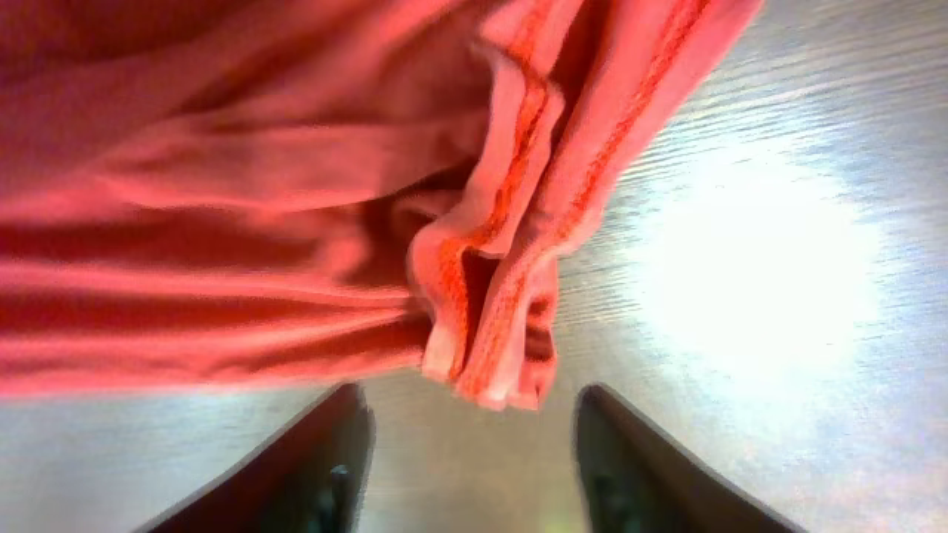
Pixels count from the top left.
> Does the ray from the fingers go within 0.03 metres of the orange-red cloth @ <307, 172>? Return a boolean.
False
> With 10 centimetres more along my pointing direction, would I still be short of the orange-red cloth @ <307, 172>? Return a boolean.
False
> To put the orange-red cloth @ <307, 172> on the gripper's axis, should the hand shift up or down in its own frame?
Up
